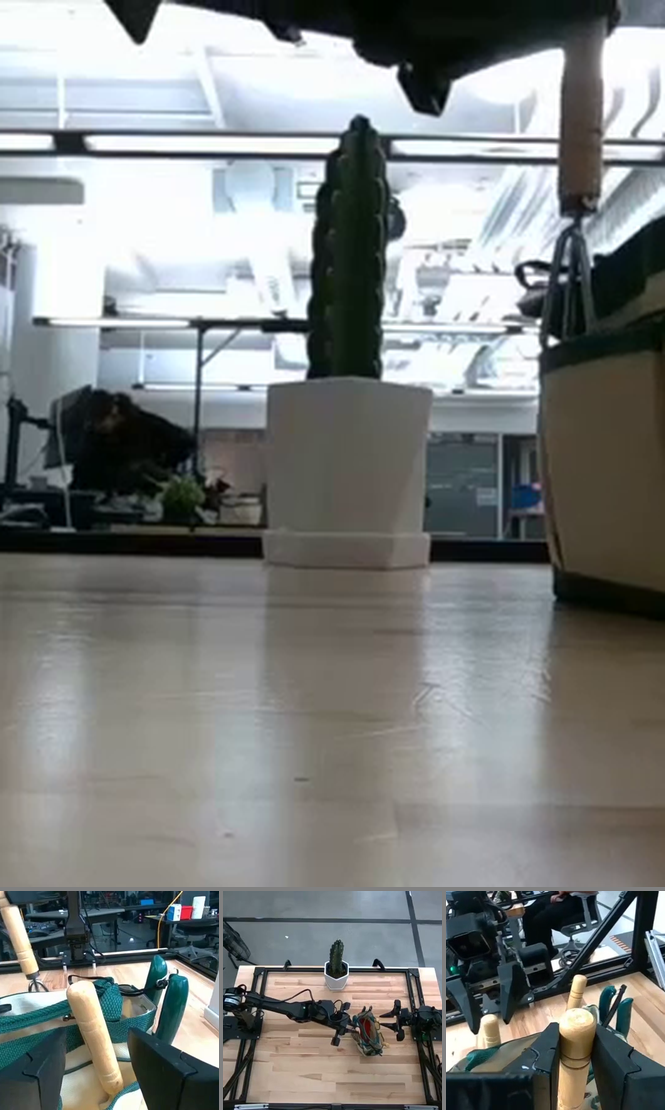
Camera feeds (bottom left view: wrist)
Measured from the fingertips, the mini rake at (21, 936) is 0.129 metres away.
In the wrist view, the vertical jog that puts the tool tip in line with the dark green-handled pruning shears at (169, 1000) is 0.008 metres up.
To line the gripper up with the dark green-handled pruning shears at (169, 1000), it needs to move 0.050 metres right.
